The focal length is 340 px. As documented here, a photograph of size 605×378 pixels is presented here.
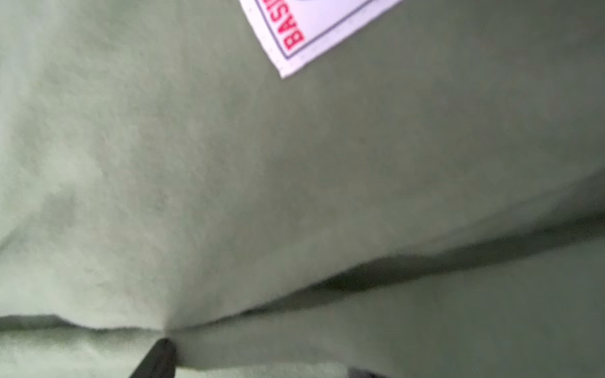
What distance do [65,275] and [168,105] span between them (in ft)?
0.201

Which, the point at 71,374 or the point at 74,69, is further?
the point at 71,374

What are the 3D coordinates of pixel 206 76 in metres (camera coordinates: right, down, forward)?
(-0.025, -0.027, 0.082)

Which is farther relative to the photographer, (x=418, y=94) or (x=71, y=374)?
(x=71, y=374)

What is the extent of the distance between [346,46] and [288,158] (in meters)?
0.028

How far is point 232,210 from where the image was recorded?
90 mm

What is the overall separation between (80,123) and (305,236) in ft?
0.226

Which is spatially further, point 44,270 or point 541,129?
point 44,270

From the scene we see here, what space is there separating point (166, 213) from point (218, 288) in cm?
2.5

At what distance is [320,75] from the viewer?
78mm

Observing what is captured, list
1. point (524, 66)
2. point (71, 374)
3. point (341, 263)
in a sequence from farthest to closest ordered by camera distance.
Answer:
point (71, 374) > point (341, 263) > point (524, 66)

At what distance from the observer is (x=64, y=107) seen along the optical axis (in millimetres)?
88

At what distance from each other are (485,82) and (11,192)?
135 mm

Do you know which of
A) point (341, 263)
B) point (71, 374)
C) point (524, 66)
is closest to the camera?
point (524, 66)

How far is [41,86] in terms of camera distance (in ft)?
0.285

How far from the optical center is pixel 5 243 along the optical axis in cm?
10.7

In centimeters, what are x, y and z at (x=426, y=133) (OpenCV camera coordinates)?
(2.7, -1.2, 7.8)

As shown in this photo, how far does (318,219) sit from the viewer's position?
89mm

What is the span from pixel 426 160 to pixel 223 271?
5.9 centimetres

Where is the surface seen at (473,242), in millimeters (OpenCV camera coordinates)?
(39, 11, 85)

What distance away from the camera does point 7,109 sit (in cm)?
9.2

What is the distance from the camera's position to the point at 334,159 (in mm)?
83

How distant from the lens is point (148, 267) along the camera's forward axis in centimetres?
9.6
